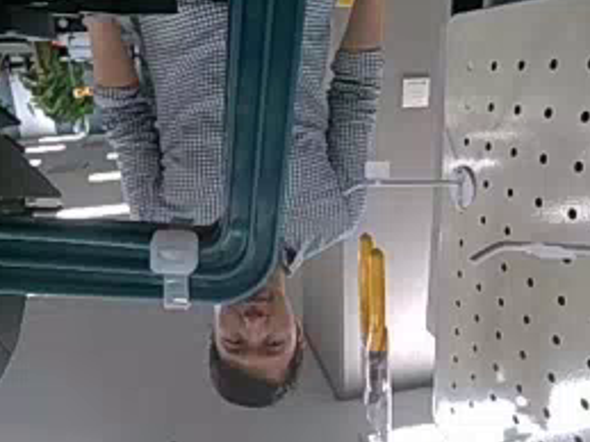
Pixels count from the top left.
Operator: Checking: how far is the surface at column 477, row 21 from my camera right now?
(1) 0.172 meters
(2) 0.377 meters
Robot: 2
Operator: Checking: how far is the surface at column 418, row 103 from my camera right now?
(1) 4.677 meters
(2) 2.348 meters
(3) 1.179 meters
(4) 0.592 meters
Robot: 2
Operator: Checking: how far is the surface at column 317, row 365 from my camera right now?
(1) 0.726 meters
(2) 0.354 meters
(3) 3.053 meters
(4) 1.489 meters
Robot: 3
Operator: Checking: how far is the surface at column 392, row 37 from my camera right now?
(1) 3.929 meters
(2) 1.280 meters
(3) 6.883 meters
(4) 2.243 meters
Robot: 4
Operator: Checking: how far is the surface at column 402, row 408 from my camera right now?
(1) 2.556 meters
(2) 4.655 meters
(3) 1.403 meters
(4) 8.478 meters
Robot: 1
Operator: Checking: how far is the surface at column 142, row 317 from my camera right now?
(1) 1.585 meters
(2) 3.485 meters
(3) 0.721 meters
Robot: 2
